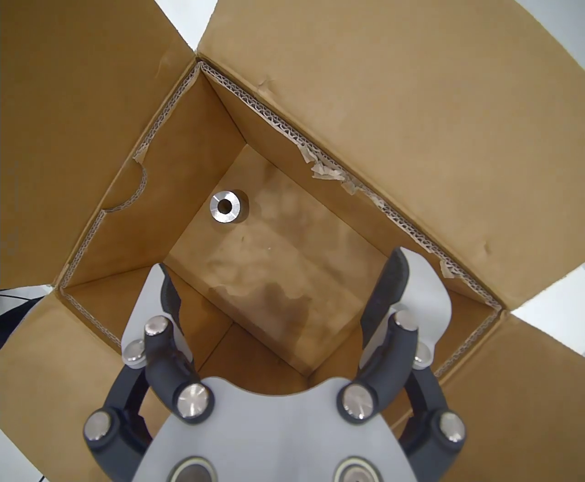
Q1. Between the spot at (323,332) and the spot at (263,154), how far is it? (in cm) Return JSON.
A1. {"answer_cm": 27.2}

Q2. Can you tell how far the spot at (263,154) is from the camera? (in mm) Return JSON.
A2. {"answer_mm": 302}

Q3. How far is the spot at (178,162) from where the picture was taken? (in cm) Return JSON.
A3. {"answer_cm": 22.1}

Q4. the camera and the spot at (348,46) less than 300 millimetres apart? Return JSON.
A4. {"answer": true}

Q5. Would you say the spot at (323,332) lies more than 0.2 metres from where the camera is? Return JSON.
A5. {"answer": true}

